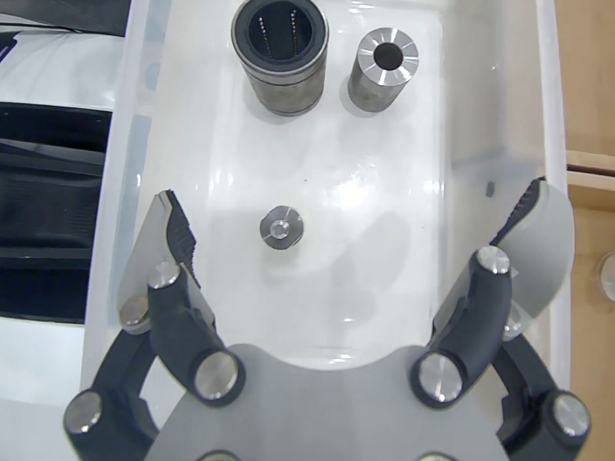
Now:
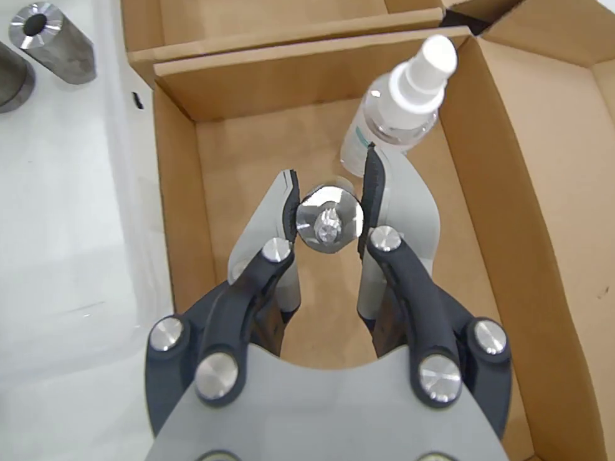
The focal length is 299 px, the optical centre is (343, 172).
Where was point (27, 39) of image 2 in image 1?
[382, 73]
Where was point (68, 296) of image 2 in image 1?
[319, 333]
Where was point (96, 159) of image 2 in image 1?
[373, 200]
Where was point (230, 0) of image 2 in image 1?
hidden
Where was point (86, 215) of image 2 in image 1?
[353, 256]
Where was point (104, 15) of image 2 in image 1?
[555, 124]
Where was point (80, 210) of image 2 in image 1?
[348, 249]
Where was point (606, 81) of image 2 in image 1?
out of view
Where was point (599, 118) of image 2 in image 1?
out of view
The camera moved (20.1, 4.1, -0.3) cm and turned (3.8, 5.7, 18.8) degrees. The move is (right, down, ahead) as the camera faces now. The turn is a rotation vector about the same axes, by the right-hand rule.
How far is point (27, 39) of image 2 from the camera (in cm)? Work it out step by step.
Same point in image 1: (382, 73)
Lens distortion: too large to triangulate
Estimated depth ≈ 18.8 cm
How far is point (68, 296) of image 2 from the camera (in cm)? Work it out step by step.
Same point in image 1: (319, 333)
Lens distortion: too large to triangulate
Estimated depth ≈ 20.4 cm
